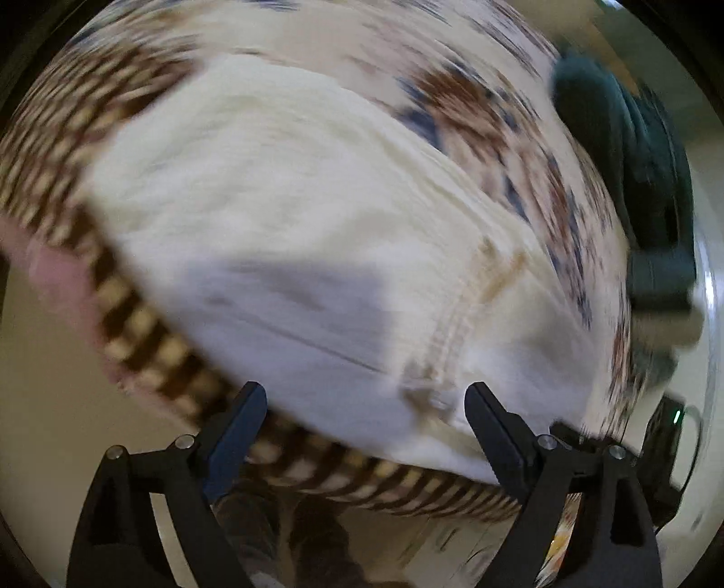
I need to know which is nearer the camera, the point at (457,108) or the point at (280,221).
point at (280,221)

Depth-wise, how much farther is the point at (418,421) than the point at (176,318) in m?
0.056

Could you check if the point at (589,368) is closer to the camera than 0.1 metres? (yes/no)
no

